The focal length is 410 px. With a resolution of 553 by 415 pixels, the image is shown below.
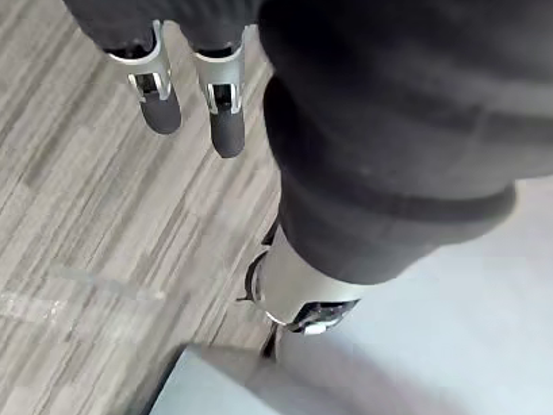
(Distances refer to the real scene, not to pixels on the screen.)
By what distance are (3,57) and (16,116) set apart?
0.091 m

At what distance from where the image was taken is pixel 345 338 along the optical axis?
1.467 m

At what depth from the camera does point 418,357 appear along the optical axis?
1.358m

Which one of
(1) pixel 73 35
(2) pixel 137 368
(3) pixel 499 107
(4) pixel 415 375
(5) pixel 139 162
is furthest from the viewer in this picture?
(4) pixel 415 375

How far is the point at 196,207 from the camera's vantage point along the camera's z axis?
3.553 feet

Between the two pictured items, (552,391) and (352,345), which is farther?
(352,345)

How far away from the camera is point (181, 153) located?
973 millimetres

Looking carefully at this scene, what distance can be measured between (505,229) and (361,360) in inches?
26.19

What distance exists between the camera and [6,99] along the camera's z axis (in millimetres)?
642

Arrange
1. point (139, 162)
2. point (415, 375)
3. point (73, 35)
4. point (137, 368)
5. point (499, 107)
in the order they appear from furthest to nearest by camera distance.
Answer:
1. point (415, 375)
2. point (137, 368)
3. point (139, 162)
4. point (73, 35)
5. point (499, 107)

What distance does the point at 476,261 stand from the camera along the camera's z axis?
4.599 feet

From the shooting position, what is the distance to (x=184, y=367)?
1.061 m

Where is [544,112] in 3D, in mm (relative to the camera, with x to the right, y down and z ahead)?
(81, -29, 124)

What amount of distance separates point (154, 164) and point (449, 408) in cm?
113.8

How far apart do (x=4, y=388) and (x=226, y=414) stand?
46.3 centimetres

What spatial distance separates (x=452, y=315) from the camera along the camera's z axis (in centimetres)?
136.6

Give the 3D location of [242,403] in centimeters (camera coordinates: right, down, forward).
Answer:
(-7.9, 46.0, 97.0)

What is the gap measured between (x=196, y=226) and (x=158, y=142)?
28.1 centimetres

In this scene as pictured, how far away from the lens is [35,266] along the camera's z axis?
30.59 inches

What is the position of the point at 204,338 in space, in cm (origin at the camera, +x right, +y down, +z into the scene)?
(-22.8, 41.8, 131.7)

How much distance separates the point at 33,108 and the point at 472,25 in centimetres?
73.8

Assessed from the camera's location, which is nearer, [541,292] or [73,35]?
[73,35]

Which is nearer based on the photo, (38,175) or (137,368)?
(38,175)
